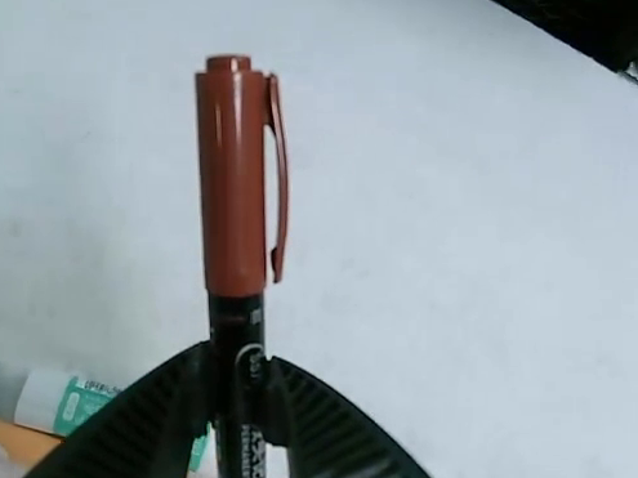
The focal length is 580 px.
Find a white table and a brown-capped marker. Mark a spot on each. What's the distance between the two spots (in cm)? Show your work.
White table: at (483, 227), depth ≈ 27.4 cm
Brown-capped marker: at (236, 177), depth ≈ 10.6 cm
Gap in the image plane ≈ 10.9 cm
Depth gap = 27.4 − 10.6 = 16.8 cm
Straight-line distance = √(gap in the image plane² + depth gap²) = √(10.9² + 16.8²) = 20.0 cm
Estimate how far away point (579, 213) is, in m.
0.291
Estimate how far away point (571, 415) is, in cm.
24.8
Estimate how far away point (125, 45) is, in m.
0.264
